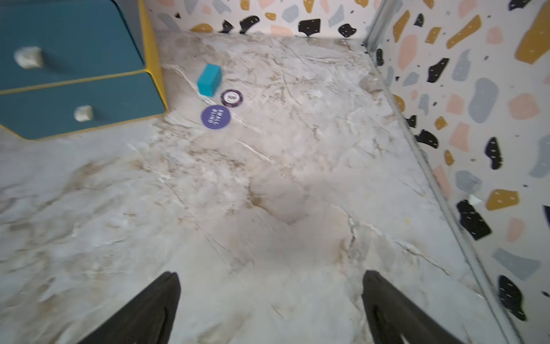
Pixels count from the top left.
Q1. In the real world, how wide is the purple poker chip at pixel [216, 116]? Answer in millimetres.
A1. Roughly 47 millimetres

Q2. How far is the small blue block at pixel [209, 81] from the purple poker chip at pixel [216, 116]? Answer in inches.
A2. Roughly 2.3 inches

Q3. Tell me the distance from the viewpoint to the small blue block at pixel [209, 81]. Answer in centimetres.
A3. Roughly 32.7 centimetres

